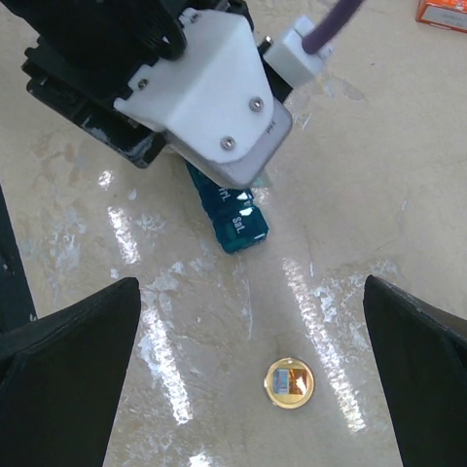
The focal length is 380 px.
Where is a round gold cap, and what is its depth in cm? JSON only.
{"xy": [289, 381], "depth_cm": 29.4}
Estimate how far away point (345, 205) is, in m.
0.331
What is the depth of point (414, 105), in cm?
35.1
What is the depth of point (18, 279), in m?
0.322
